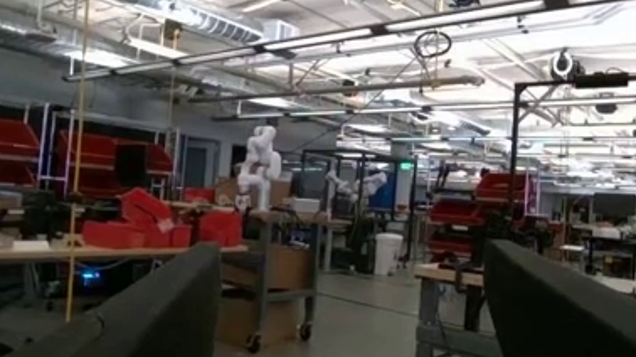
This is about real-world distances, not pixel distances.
The distance of the point at <367, 115> from the point at <98, 39> is about 8.1 feet.
Measured in 3D, the distance from the point at <342, 194> to the point at <527, 157> is 5.2 feet.
In camera coordinates, the point at <2, 292> has a depth of 9.3 feet.
The distance from the camera to the point at <594, 152> is 14.0 feet.
